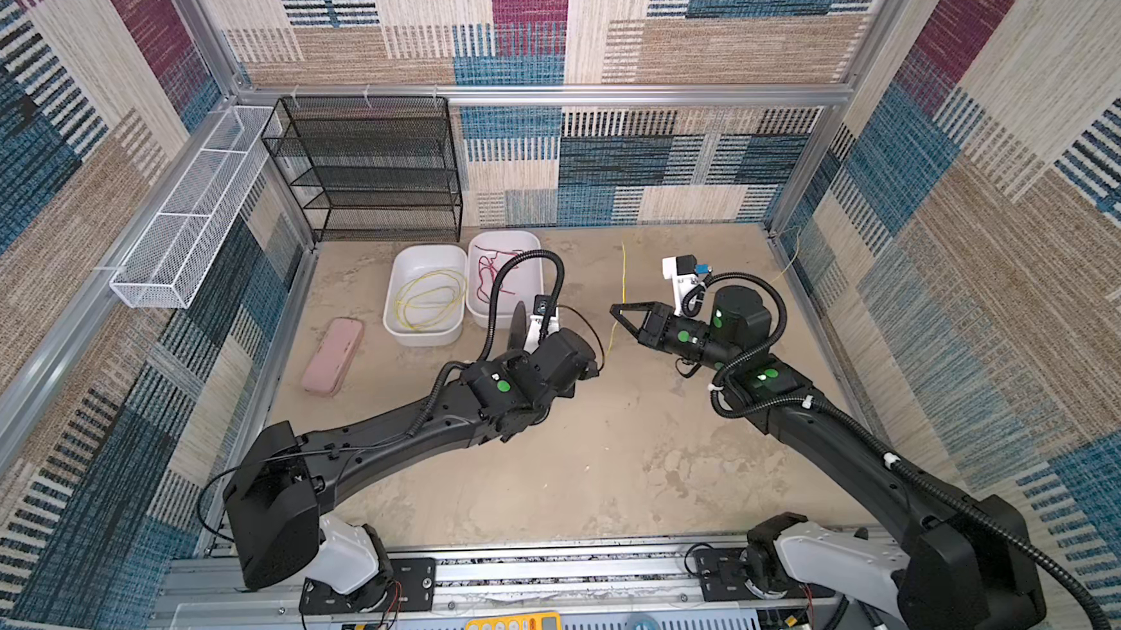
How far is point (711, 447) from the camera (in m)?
0.883
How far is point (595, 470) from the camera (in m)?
0.855
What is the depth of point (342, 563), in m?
0.568
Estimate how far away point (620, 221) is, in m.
1.283
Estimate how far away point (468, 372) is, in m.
0.555
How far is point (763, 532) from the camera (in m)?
0.666
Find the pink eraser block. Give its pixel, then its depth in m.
(327, 369), 0.955 m
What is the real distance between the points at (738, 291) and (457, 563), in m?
0.600
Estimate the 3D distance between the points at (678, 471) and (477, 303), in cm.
51.5
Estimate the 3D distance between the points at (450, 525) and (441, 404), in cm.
39.6
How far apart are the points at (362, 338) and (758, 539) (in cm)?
79.5
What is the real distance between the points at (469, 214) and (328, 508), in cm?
87.7
